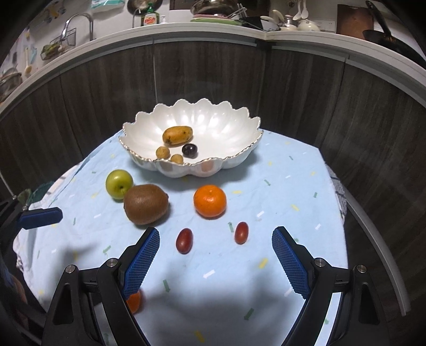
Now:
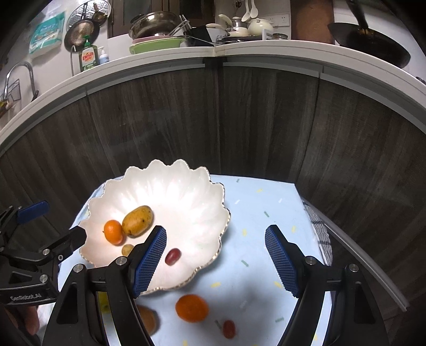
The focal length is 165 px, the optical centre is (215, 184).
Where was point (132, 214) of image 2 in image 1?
[174, 128]
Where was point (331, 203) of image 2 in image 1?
[348, 170]
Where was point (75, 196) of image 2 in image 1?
[115, 128]
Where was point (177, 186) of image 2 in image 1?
[218, 120]
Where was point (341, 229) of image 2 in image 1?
[355, 199]
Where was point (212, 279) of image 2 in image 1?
[234, 186]
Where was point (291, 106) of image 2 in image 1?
[322, 83]
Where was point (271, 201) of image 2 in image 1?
[296, 151]
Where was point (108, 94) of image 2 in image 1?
[172, 47]
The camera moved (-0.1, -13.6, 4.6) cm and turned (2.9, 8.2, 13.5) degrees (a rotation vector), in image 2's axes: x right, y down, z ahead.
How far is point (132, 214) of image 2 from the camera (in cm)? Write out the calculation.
In image 1: (174, 128)
Lens distortion: too large to triangulate
Depth by eye: about 27.6 cm
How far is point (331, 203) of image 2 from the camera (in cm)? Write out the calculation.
In image 1: (348, 170)
Lens distortion: too large to triangulate
Depth by eye: about 32.1 cm
